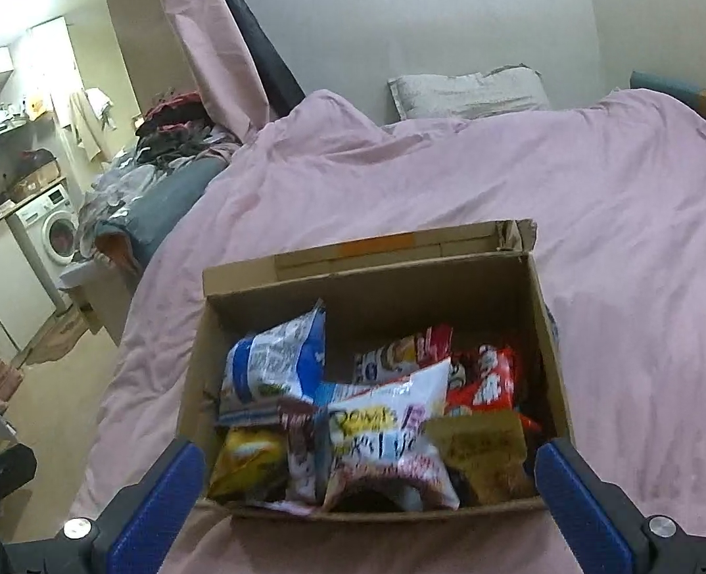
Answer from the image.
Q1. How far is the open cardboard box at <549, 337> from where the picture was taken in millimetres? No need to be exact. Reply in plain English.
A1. Its depth is about 245 mm.

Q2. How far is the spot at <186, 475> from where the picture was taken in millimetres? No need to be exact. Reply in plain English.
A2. Its depth is about 95 mm.

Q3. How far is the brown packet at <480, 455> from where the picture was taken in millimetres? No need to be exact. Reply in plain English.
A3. Its depth is about 237 mm.

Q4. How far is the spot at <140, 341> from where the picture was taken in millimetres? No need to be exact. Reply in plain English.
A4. Its depth is about 515 mm.

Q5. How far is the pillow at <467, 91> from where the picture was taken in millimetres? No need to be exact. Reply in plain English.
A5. Its depth is about 1429 mm.

